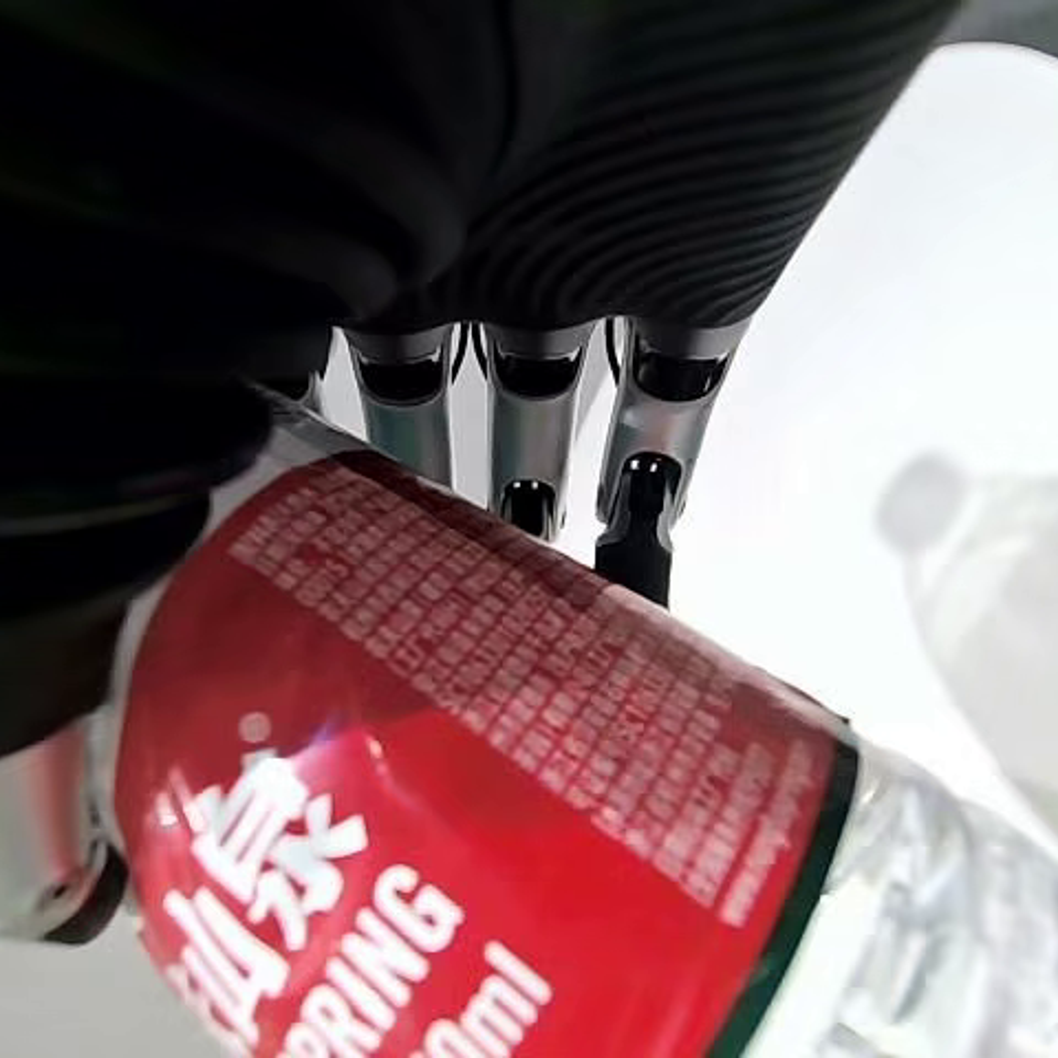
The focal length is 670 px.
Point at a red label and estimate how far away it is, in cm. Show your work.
Location: (455, 805)
Edges: (136, 663), (744, 984)
Span in the image = √((744 - 136)² + (984 - 663)²) = 688 px
Actual span ≈ 6.8 cm
Distance = focal length × actual span / span in the image = 670 × 6.8 / 688 = 6.6 cm
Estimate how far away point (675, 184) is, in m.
0.063
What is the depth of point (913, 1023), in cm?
6.0
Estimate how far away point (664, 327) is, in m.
0.097
